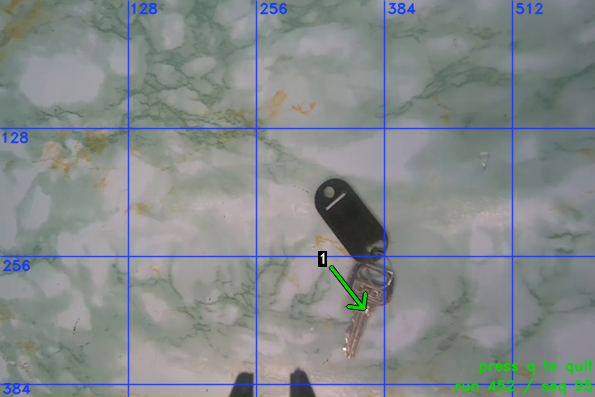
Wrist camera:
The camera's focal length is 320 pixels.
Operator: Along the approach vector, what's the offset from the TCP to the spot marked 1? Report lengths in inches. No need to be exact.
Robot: Around 3 inches
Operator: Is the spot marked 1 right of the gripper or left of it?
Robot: Right
